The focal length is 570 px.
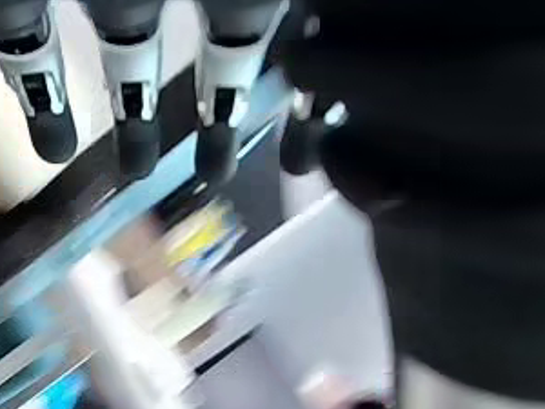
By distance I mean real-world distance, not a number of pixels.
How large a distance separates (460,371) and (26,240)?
177mm

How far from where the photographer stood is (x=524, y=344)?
2.66 inches

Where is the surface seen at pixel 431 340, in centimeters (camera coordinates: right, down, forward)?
(2.1, 1.8, 7.4)

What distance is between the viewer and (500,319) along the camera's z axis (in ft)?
0.22

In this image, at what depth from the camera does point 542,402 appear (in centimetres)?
7.0

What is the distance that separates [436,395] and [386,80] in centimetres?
4.2

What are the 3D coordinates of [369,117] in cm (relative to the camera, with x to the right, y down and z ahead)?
(1.0, -0.9, 6.3)

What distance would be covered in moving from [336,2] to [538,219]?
0.03 m

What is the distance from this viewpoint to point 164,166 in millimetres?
210

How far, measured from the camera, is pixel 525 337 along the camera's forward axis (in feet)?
0.22

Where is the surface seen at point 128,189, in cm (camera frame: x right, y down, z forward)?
(-5.3, -0.5, 20.9)

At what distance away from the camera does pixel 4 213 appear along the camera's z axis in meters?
0.21

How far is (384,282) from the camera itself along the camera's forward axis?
0.258ft

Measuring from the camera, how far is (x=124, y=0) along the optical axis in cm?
8.5

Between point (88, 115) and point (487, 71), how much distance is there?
7.65 inches

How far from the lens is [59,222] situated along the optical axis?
0.21 meters
